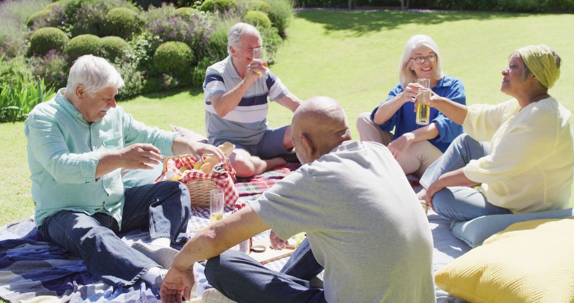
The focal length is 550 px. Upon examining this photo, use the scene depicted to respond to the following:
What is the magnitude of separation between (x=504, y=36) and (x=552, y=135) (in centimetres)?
1182

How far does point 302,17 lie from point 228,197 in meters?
13.6

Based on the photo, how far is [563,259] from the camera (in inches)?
128

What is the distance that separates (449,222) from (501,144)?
108 centimetres

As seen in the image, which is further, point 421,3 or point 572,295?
point 421,3

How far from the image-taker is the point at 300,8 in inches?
716

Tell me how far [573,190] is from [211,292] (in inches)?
169

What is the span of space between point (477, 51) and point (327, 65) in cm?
370

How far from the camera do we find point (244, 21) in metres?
13.3

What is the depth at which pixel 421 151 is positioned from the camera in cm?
569

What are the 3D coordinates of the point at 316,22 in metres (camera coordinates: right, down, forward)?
(0.94, -4.10, 17.50)

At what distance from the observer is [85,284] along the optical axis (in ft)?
12.3

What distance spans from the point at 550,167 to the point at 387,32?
501 inches

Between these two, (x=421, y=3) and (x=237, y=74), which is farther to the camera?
(x=421, y=3)

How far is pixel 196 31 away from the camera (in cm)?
1254

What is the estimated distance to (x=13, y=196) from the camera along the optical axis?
5648 mm

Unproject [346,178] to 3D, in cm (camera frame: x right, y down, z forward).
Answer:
(26, 12, 245)

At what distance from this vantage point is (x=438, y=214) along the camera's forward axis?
16.0ft

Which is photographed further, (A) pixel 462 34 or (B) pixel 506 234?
(A) pixel 462 34

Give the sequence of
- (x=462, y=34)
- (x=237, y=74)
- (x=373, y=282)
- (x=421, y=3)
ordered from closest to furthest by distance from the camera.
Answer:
(x=373, y=282) < (x=237, y=74) < (x=462, y=34) < (x=421, y=3)

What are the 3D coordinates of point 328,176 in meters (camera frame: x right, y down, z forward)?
(0.18, 0.11, 2.45)

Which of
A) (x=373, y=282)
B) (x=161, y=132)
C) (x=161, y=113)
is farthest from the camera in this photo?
(x=161, y=113)

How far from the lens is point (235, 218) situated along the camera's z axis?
2.66 m
